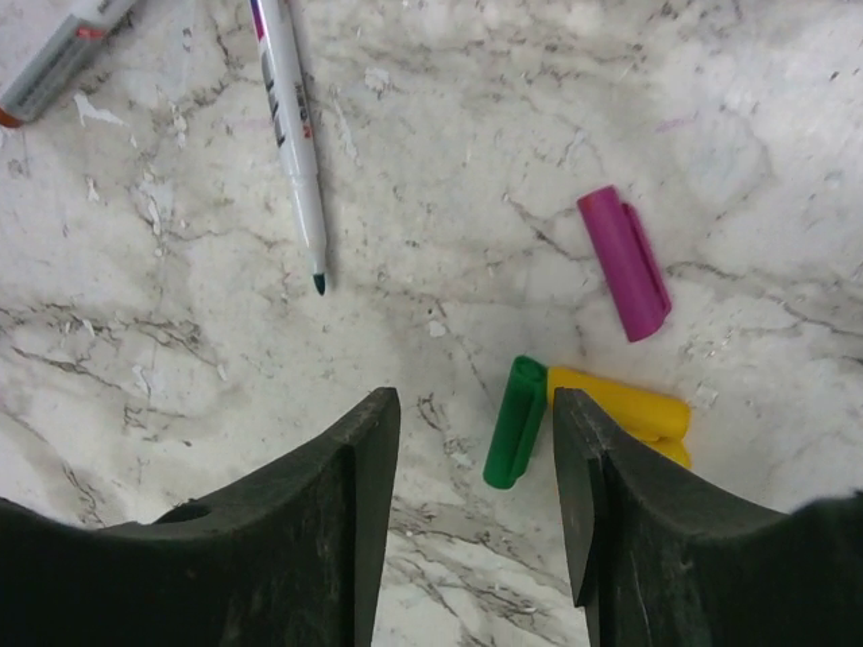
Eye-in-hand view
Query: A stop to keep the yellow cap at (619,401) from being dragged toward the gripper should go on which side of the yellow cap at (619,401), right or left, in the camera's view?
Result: Left.
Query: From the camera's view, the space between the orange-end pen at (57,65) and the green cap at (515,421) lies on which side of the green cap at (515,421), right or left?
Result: Left.
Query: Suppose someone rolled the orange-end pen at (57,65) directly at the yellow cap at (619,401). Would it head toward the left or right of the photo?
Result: Right.
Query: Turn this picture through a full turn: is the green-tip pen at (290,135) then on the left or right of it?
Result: Left.
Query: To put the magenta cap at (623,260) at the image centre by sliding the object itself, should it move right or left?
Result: Left.
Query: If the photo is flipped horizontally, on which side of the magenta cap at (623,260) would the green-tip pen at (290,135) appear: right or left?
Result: Right.
